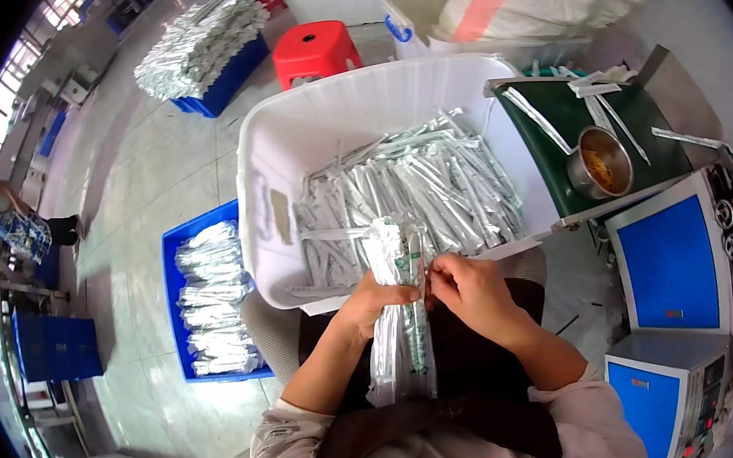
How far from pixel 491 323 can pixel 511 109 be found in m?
0.46

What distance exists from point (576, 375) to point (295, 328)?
461 mm

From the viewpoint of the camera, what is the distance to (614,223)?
25.09 inches

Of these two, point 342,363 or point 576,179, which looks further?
point 576,179

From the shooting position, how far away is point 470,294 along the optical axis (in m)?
0.24

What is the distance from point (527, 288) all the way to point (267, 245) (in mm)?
542

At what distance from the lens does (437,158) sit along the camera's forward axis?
0.71 meters

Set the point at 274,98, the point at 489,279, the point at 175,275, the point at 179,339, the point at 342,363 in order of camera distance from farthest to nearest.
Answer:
the point at 175,275, the point at 179,339, the point at 274,98, the point at 342,363, the point at 489,279

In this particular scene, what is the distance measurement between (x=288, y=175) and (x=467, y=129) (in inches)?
24.48

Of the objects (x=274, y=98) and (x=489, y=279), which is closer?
(x=489, y=279)

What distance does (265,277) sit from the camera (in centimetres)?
52.5

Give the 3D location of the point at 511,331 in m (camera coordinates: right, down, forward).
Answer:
(0.145, 0.102, 0.235)

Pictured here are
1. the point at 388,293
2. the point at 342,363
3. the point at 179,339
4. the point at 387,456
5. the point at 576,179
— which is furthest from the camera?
the point at 179,339

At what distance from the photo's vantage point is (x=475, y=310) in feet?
0.80

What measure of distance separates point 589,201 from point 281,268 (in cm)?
67.2

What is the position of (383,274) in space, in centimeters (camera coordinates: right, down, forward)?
(1.8, 4.8, 28.9)

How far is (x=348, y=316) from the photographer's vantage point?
11.83 inches

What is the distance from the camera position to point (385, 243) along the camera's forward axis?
27.9 centimetres

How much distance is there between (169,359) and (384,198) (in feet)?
3.89

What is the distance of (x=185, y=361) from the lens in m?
0.69

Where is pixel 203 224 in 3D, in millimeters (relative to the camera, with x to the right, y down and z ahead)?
(-561, -24, 822)

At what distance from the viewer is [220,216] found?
81.0 cm

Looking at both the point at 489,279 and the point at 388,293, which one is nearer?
the point at 489,279
